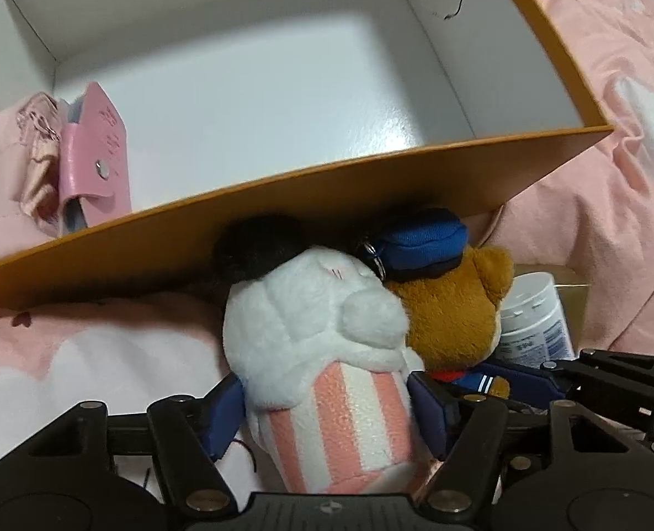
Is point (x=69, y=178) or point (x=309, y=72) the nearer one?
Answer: point (x=69, y=178)
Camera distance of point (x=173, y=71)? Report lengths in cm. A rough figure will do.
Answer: 26 centimeters
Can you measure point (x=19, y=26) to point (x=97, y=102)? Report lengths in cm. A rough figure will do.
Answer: 12 centimeters
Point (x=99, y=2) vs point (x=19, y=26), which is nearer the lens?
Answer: point (x=19, y=26)
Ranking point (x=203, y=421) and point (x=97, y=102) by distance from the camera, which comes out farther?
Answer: point (x=97, y=102)
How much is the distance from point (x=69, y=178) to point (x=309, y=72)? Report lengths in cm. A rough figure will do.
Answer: 18 centimeters
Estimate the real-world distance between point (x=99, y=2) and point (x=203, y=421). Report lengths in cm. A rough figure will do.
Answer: 30 centimeters
